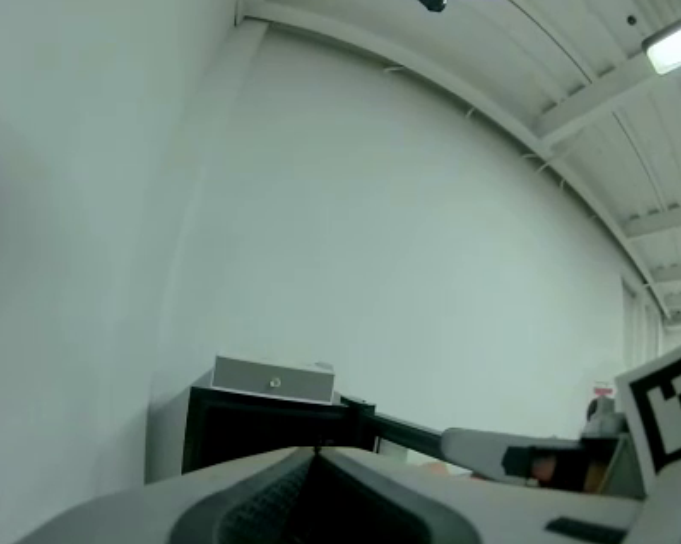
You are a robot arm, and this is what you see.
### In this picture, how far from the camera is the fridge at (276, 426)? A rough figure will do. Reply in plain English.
It's 448 mm away.

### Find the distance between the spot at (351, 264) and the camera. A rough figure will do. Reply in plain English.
Somewhere near 1013 mm.

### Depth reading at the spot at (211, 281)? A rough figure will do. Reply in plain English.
Roughly 795 mm from the viewpoint.

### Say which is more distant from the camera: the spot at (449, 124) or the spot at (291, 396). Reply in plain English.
The spot at (449, 124) is further away.

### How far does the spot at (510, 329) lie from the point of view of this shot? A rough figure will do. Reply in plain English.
1281 mm.

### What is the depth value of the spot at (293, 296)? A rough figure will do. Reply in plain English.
Roughly 893 mm.

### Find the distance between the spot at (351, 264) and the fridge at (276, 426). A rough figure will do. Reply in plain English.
Roughly 681 mm.

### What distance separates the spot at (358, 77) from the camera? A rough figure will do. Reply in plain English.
Somewhere near 1337 mm.

